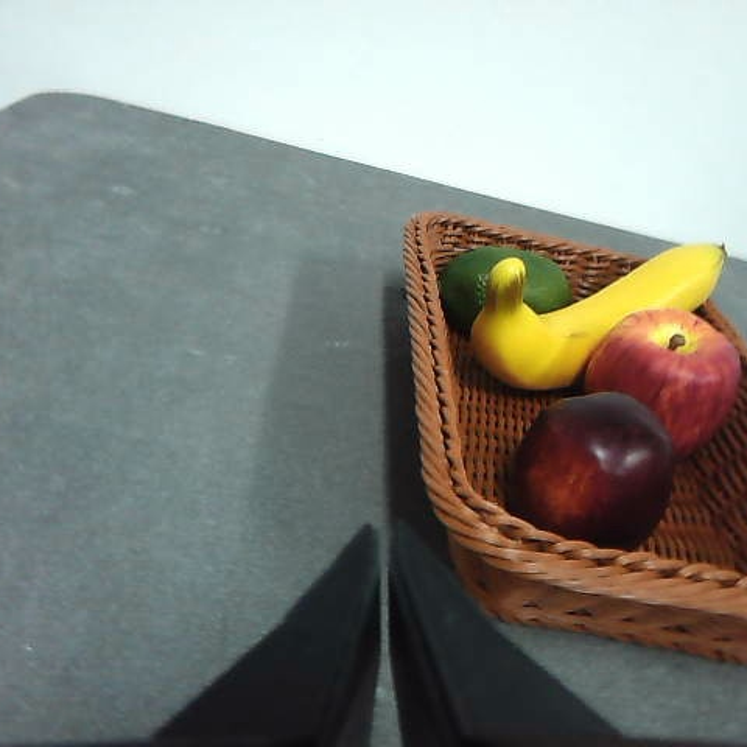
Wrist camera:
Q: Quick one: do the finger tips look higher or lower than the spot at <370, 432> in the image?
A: Lower.
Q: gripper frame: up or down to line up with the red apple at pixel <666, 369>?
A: Down.
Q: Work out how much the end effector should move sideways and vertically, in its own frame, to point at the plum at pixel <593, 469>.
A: Right by 7.8 centimeters, down by 5.6 centimeters.
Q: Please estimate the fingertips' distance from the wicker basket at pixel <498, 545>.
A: 10.2 centimeters.
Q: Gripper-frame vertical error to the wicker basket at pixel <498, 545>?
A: Down by 5.4 centimeters.
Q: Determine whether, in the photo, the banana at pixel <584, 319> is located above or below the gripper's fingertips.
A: Above.
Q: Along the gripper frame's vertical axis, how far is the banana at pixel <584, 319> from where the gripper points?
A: Down by 3.6 centimeters.
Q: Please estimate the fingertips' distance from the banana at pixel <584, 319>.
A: 29.0 centimeters.
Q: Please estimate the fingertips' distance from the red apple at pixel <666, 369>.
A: 24.3 centimeters.
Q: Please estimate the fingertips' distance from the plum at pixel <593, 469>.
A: 16.4 centimeters.
